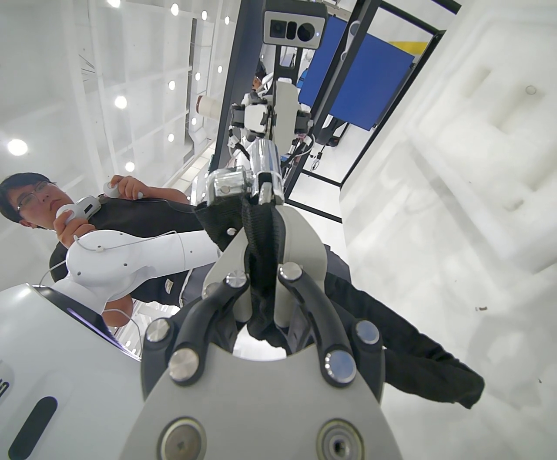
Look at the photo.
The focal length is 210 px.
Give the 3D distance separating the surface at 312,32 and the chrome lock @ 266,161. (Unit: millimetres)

Estimated: 190 mm.

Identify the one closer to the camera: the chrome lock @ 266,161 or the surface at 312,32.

The chrome lock @ 266,161, I think.

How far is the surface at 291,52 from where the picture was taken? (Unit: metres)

Somewhere near 0.244 m.

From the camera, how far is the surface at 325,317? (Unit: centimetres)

Roughly 6.8 cm from the viewpoint.

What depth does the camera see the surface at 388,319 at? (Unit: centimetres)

Roughly 13.7 cm.

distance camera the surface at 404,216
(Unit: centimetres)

That's 36.7 cm.

